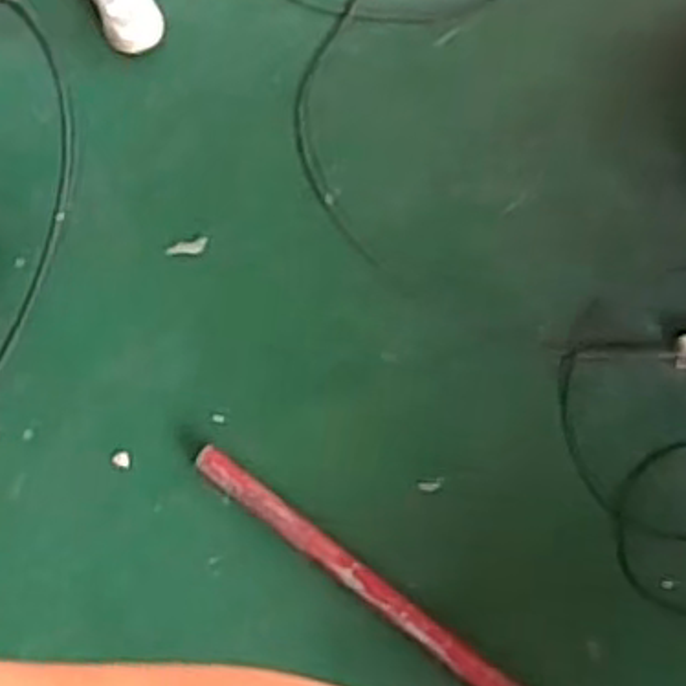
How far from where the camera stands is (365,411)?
1.76m

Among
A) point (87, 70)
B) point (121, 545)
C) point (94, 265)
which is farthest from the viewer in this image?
point (87, 70)

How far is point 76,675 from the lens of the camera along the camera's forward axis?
404 millimetres

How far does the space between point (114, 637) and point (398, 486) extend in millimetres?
481

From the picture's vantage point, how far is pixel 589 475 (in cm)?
174.0

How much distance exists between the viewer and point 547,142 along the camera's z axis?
6.613 ft

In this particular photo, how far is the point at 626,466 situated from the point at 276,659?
0.62 meters

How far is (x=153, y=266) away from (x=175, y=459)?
33.8cm

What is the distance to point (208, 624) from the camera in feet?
5.09

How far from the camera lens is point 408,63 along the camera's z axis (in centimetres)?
213.0

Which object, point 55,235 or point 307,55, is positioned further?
point 307,55

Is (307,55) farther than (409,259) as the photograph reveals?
Yes

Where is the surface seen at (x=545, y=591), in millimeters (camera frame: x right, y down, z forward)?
(298, 367, 1656)

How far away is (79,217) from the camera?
186.2 cm

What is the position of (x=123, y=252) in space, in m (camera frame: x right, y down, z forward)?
(-0.356, -0.146, 1.832)

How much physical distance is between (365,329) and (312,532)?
0.39m

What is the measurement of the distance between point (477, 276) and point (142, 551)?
2.368 ft

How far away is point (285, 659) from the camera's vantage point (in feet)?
5.02

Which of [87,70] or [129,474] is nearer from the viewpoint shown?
[129,474]

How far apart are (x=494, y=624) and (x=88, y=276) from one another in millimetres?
830

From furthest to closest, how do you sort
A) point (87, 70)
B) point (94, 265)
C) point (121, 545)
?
point (87, 70), point (94, 265), point (121, 545)

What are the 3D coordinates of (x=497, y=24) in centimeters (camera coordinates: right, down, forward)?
(28.8, -59.2, 218.0)

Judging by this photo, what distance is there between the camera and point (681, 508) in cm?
171.6
